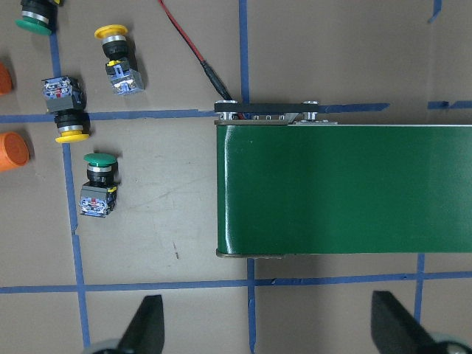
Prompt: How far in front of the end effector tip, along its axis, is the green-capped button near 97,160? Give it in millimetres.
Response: 268 millimetres or so.

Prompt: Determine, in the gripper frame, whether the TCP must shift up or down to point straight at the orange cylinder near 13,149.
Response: In gripper coordinates, pointing straight at the orange cylinder near 13,149 requires the gripper to move up.

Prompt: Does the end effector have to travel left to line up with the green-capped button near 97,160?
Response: Yep

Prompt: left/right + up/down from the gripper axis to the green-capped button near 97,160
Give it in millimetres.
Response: It's 188 millimetres left and 50 millimetres up in the gripper's frame.

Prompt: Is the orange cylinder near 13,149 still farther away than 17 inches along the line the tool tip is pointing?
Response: Nope

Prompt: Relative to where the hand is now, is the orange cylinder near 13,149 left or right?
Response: Left, no doubt.

